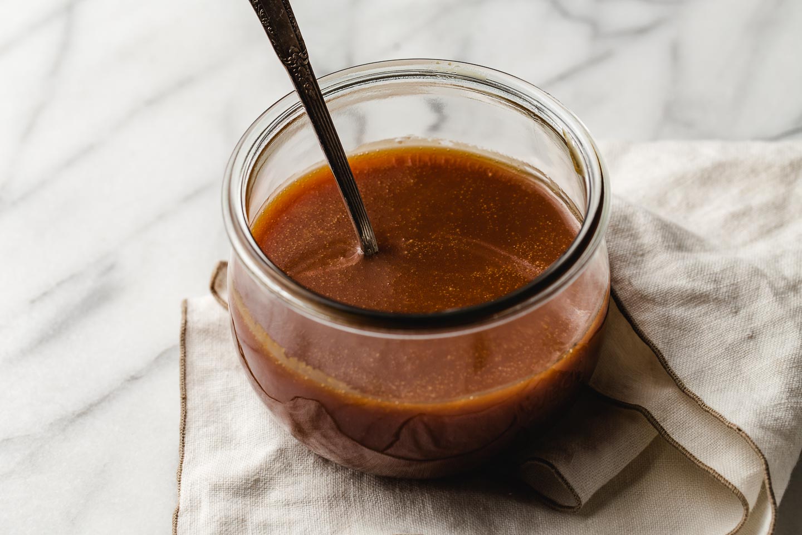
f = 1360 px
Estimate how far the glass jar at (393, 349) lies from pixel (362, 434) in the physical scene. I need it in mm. Approx. 30 millimetres
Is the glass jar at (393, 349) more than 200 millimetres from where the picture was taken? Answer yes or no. Yes
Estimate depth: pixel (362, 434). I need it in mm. Approx. 353 millimetres
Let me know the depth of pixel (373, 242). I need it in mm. Approx. 372 millimetres
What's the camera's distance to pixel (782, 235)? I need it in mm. Approx. 421 millimetres
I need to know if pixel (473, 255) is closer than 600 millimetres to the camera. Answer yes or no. Yes
